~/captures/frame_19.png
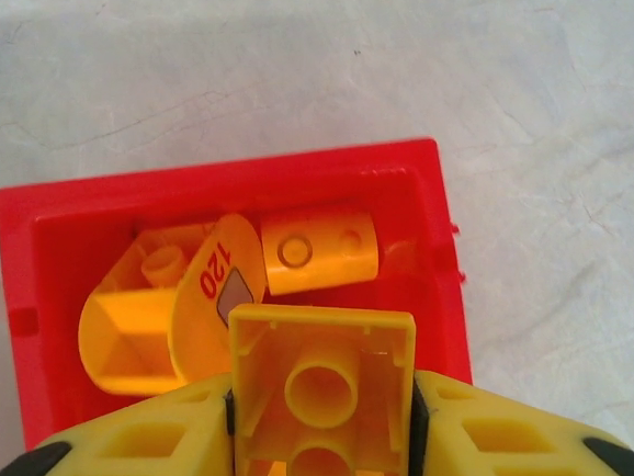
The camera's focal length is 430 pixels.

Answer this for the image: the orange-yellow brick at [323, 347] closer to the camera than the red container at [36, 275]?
Yes.
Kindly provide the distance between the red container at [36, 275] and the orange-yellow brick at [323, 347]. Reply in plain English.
~80 millimeters
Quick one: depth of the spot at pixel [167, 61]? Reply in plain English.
The camera is 189 millimeters from the spot at pixel [167, 61].
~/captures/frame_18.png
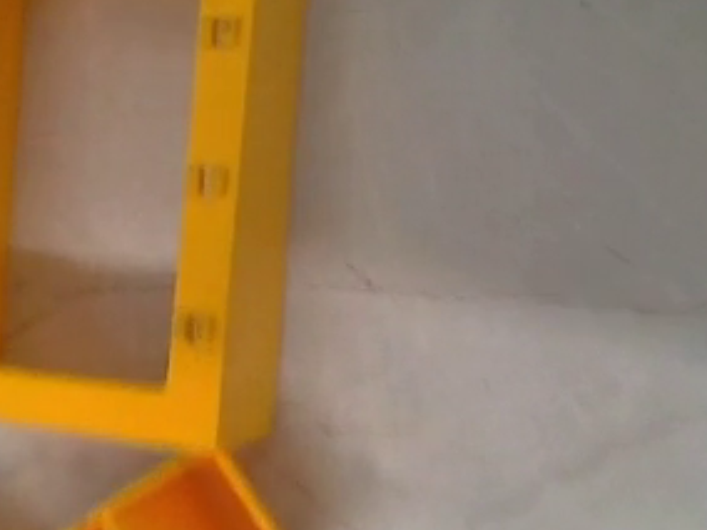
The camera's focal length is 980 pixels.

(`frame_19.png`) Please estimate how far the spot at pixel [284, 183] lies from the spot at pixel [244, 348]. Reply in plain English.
They're about 54 millimeters apart.
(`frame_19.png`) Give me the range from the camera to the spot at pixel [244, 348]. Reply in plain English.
Approximately 77 millimeters.
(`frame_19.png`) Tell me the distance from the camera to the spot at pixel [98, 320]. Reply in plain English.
Looks like 118 millimeters.
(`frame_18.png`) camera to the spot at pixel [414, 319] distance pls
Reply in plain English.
It's 187 millimeters away.
